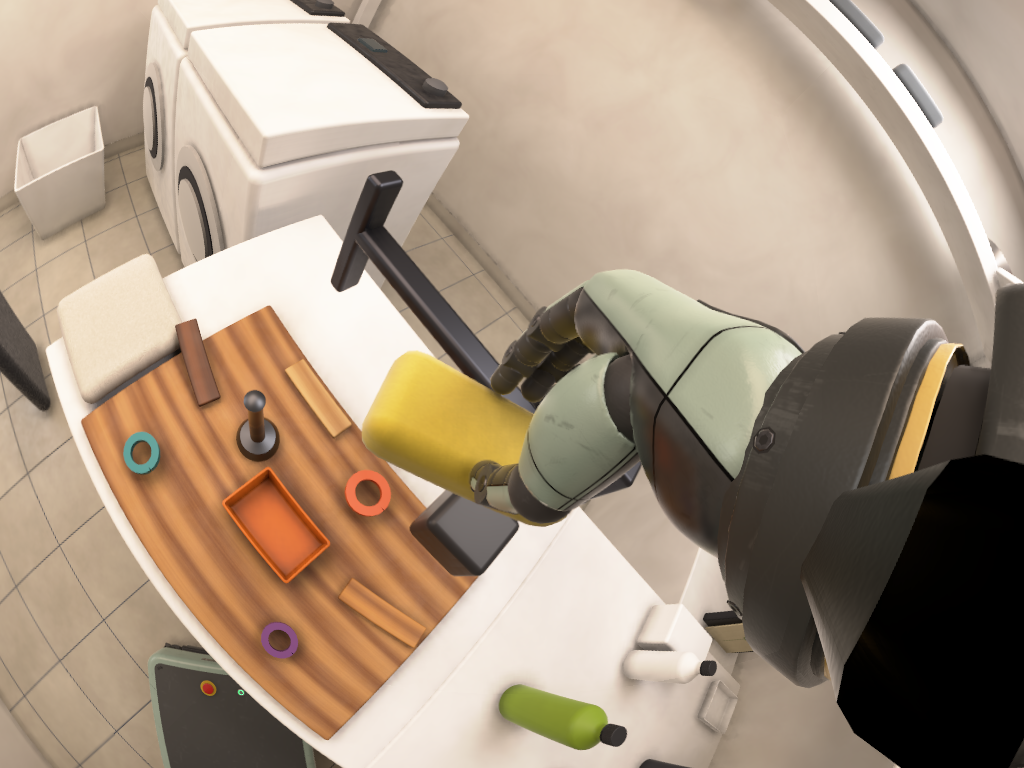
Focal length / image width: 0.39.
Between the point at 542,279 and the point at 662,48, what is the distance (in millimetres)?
1363

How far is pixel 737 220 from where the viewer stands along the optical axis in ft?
4.571

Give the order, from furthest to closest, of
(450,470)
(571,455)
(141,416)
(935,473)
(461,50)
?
1. (461,50)
2. (141,416)
3. (450,470)
4. (571,455)
5. (935,473)

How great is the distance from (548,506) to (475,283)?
219.1 centimetres

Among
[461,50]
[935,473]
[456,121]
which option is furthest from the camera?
[461,50]

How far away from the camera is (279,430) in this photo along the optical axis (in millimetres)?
532

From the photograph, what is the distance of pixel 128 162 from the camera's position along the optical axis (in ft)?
3.865

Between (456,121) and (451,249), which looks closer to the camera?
(456,121)

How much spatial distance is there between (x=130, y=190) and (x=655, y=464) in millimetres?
2480

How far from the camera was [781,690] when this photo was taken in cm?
76.3

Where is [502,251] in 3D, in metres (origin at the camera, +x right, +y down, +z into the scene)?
(-0.054, -0.758, 2.174)

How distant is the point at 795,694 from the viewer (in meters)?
0.711

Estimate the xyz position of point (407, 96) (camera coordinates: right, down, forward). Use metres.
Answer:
(-0.276, -0.759, 0.825)

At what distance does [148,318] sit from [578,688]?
102.2 centimetres

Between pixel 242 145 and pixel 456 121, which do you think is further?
pixel 456 121

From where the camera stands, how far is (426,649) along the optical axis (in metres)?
0.523

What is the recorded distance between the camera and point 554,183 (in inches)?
70.22

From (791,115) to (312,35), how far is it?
1.723 m

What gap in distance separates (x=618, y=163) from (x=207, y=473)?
6.029 feet

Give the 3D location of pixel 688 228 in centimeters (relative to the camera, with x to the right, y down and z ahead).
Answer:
(78.4, -69.0, 154.1)

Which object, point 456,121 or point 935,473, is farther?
point 456,121

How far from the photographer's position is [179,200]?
33.05 inches

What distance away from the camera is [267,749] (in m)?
0.608
